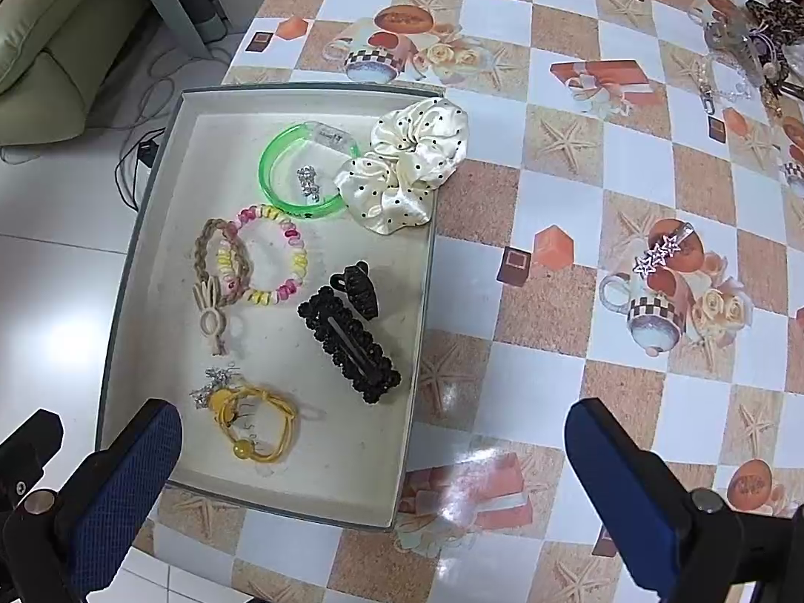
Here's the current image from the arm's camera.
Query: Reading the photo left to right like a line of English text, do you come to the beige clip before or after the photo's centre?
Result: Before
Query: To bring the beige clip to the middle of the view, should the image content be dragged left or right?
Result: Right
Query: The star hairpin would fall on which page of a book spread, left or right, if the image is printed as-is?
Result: Right
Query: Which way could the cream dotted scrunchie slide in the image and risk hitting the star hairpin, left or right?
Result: Right
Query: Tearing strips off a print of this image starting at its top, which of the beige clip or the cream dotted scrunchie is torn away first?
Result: The cream dotted scrunchie
